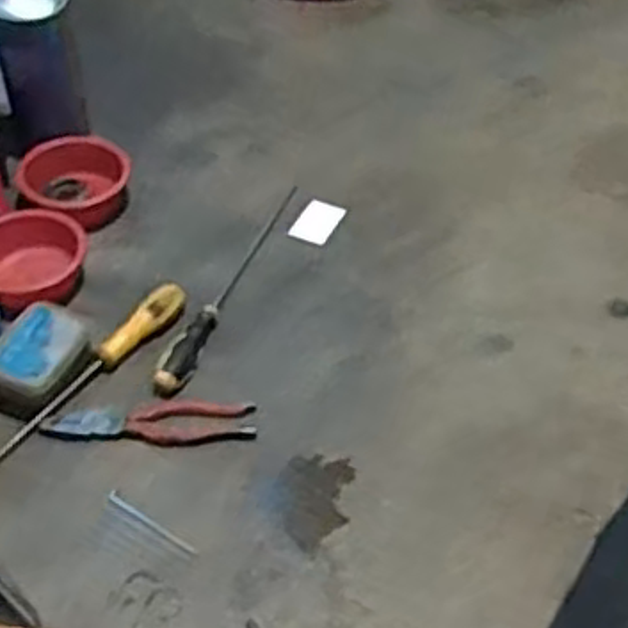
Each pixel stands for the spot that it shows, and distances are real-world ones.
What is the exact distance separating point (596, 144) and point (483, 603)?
0.724m

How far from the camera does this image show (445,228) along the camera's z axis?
123.0cm

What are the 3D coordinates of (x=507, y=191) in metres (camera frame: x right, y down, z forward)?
(0.248, -0.157, 1.279)

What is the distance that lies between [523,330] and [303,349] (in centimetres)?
24.9

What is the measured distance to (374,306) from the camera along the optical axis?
1.136 meters

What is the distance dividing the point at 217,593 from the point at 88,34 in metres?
0.843

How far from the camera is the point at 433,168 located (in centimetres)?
131.4

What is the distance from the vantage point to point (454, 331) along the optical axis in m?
1.112

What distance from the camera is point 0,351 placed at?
1009 mm

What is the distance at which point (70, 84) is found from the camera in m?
1.304

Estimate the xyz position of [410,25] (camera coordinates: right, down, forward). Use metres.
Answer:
(0.145, -0.430, 1.520)

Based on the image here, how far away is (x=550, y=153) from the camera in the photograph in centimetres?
133.6

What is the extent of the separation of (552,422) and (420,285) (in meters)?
0.237

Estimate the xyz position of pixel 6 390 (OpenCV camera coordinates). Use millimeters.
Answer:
(-300, 76, 1003)

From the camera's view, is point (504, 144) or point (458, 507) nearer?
point (458, 507)

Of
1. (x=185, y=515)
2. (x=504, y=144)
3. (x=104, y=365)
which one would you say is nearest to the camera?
(x=185, y=515)

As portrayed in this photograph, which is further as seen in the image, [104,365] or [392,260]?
[392,260]

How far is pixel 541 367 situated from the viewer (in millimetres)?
1077

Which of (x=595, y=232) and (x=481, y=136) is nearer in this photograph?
(x=595, y=232)

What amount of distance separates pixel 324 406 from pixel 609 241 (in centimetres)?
43.9

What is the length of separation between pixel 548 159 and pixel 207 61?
0.497m

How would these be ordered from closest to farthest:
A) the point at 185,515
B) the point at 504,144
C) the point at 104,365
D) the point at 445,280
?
the point at 185,515 → the point at 104,365 → the point at 445,280 → the point at 504,144

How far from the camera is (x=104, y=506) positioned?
3.101 ft
